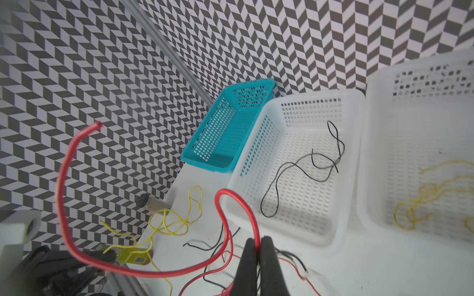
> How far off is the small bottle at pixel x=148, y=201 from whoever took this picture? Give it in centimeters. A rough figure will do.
I'd say 57 centimeters.
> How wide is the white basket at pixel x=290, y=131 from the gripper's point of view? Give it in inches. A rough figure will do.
About 10 inches.
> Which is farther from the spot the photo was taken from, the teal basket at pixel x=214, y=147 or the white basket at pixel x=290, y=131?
The teal basket is the more distant one.
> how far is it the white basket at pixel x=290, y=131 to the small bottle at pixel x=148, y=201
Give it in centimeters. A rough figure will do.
~53 centimeters
